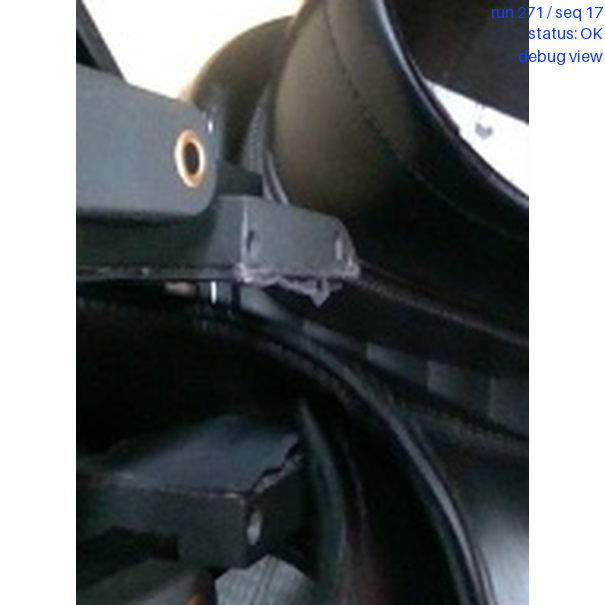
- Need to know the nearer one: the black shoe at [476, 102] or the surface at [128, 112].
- the surface at [128, 112]
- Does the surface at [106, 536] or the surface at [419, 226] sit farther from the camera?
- the surface at [419, 226]
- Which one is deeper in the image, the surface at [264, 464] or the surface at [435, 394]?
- the surface at [435, 394]
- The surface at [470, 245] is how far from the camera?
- 0.138 m
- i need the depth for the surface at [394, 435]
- 0.084 m
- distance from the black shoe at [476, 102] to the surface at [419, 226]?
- 0.076 m
